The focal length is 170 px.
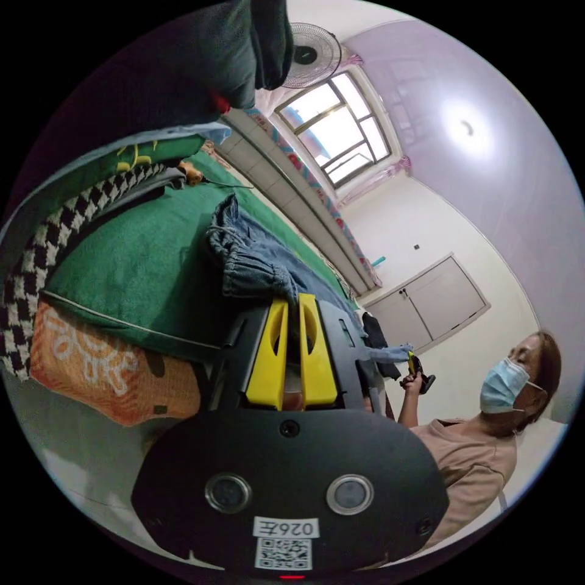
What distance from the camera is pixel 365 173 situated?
3291 millimetres

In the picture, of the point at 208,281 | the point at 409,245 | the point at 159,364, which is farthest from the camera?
the point at 409,245

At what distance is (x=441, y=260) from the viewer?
2.344 m

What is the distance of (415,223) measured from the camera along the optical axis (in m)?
2.858

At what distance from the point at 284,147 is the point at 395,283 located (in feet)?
9.160

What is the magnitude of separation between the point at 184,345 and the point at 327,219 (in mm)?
1820

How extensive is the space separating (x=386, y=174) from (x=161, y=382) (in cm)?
478.3

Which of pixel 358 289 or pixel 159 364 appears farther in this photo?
pixel 358 289

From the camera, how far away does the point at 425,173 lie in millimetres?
2600

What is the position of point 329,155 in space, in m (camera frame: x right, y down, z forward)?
(0.826, -3.320, 3.123)

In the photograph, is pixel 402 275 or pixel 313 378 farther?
pixel 402 275

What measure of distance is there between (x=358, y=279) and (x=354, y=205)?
2416 mm

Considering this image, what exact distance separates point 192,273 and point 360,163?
15.701ft

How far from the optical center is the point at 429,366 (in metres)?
2.035

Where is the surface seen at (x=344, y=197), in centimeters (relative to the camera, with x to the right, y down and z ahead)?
(117.3, -235.1, 352.6)

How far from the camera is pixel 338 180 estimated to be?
3.596m

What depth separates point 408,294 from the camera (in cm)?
263.3

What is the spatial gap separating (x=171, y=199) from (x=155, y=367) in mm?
352

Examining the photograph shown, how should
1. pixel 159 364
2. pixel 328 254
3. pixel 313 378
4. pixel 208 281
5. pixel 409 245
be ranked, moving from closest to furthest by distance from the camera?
pixel 313 378 < pixel 159 364 < pixel 208 281 < pixel 328 254 < pixel 409 245

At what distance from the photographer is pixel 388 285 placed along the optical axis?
2.911 metres

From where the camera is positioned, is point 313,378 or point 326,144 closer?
point 313,378

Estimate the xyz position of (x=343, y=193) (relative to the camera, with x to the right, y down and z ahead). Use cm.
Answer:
(117.4, -248.2, 353.8)

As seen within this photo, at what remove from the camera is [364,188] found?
3.344 meters
